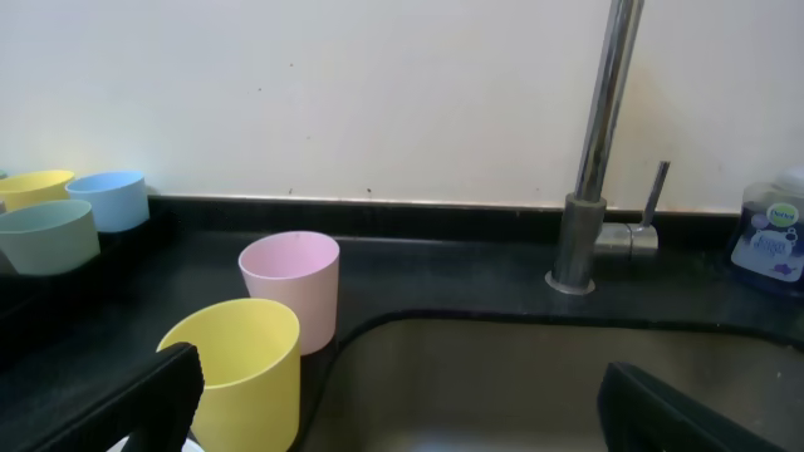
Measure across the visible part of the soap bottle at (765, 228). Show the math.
Actual size ≈ 11.1 cm
Edges: (765, 182), (765, 289)
Apparent size = 289 - 182 = 107 px
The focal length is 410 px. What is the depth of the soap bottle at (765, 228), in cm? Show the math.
Distance = focal length × actual size / apparent size = 410 × 11.1 / 107 = 42.5 cm
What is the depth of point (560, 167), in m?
0.472
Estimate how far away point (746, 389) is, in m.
0.322
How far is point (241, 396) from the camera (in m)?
0.206
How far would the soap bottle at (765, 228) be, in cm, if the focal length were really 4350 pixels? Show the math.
Distance = focal length × actual size / apparent size = 4350 × 11.1 / 107 = 451.3 cm
